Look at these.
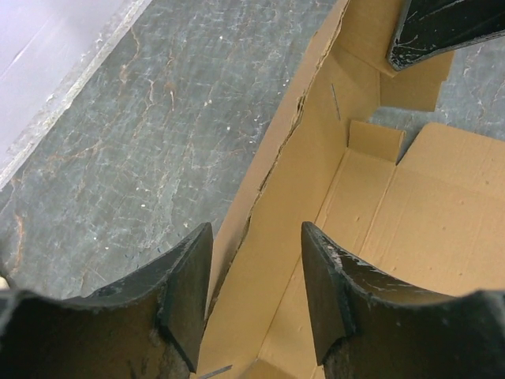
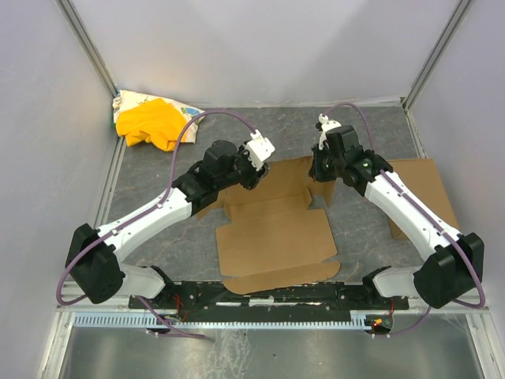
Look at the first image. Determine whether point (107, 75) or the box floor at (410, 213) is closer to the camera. box floor at (410, 213)
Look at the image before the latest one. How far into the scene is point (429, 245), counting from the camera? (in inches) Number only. 12.5
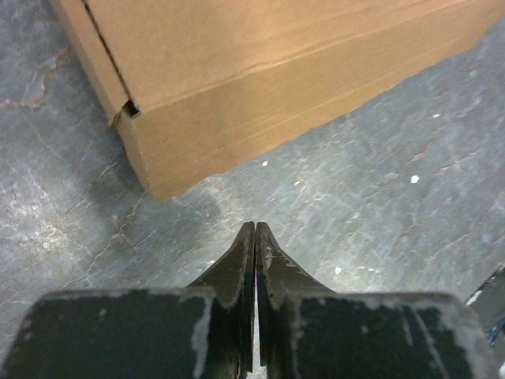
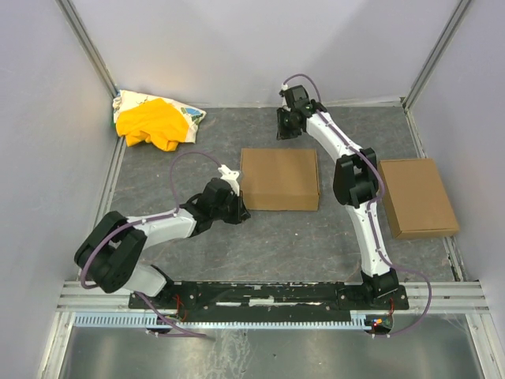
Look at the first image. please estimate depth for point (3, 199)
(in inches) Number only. 18.2
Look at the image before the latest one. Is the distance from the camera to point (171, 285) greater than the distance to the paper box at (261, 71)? yes
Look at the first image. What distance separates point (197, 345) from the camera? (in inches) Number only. 4.4
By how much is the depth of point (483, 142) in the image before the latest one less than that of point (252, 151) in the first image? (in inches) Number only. 4.3
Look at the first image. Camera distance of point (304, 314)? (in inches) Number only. 12.9
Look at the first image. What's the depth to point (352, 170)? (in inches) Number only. 14.0
